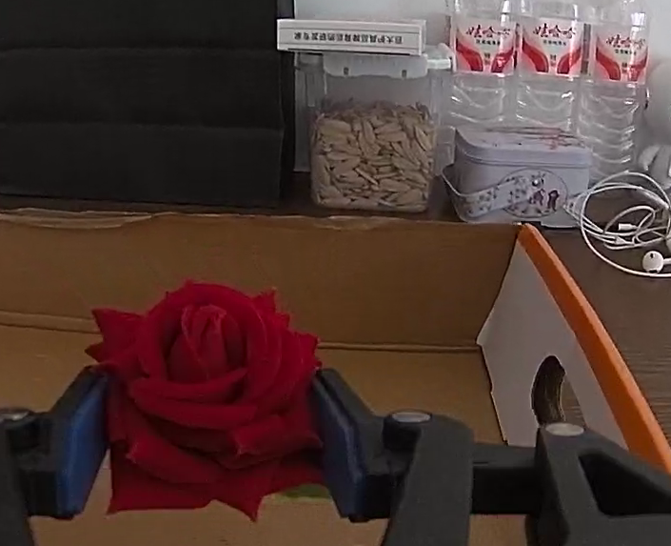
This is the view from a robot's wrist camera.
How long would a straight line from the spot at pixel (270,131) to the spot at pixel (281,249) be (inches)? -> Roughly 8.6 in in a straight line.
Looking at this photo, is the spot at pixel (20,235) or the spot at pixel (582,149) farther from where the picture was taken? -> That's the spot at pixel (582,149).
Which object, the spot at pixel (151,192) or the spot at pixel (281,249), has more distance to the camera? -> The spot at pixel (151,192) lies farther out.
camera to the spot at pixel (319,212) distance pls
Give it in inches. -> It's 21.4 in away.
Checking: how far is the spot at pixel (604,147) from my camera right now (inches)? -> I'd estimate 22.8 in.
